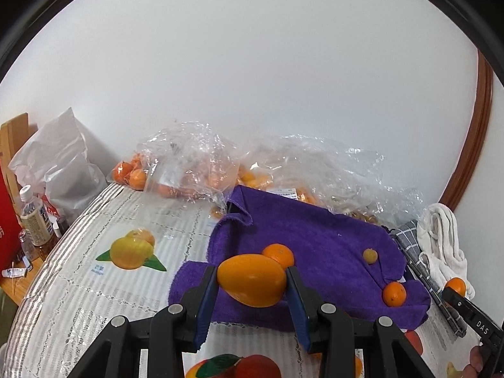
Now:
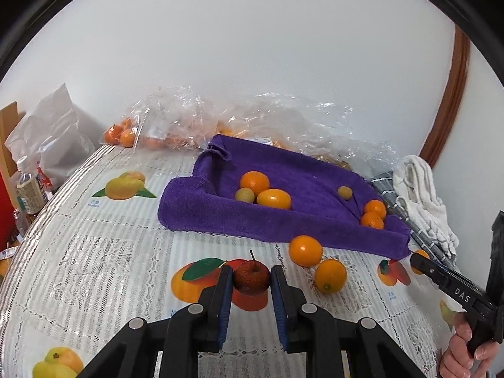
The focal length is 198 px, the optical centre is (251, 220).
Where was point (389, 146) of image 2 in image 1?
[416, 194]
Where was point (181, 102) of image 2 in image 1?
[198, 144]
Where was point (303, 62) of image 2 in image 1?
[334, 99]
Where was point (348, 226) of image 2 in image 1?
[372, 311]
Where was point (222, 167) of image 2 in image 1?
[241, 231]
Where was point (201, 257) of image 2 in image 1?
[215, 353]
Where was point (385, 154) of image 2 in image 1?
[413, 206]
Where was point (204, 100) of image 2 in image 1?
[223, 141]
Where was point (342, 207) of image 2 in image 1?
[366, 274]
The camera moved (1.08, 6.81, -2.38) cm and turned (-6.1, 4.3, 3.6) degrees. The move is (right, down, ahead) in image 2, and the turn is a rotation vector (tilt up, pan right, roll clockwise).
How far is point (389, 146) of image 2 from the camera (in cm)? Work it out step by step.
In image 1: (416, 194)
Lens distortion: too large to triangulate
Depth ≈ 40.7 cm
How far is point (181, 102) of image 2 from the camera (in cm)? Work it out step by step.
In image 1: (198, 144)
Lens distortion: too large to triangulate
Depth ≈ 30.2 cm
